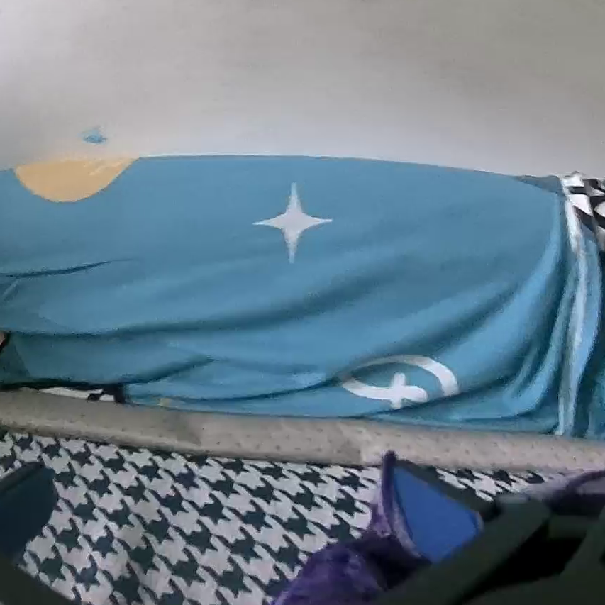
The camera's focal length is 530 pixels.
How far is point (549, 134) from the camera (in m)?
0.33
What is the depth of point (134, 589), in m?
0.25
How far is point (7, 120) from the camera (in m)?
0.44
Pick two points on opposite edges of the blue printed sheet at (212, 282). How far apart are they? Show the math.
True size ≈ 18.1 cm
Edges: (212, 156), (212, 411)
Apparent size = 411 − 156 = 255 px
